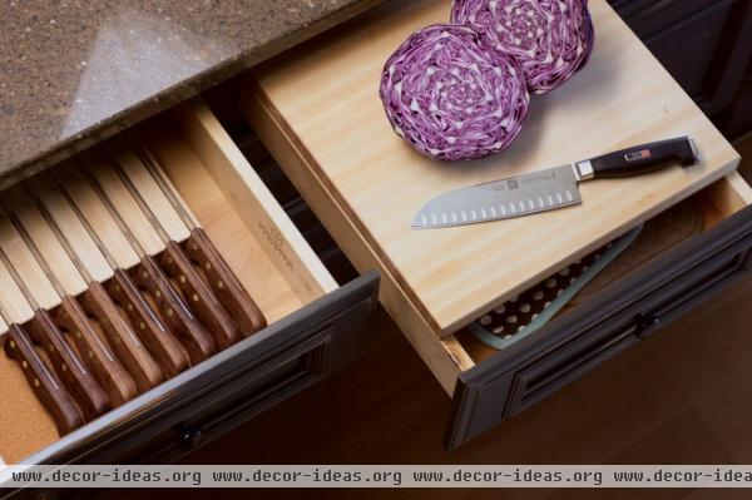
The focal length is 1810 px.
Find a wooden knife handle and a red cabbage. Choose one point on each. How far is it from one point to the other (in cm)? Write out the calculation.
Wooden knife handle: pixel (69, 366), depth ≈ 177.2 cm
Red cabbage: pixel (453, 94), depth ≈ 176.8 cm
Gap across the image ≈ 46.0 cm
Depth gap = 177.2 - 176.8 = 0.4 cm
Straight-line distance = √(gap across the image² + depth gap²) = √(46.0² + 0.4²) = 46.0 cm
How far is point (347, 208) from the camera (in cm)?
181.8
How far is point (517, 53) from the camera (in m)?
1.79
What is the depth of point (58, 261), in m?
1.84
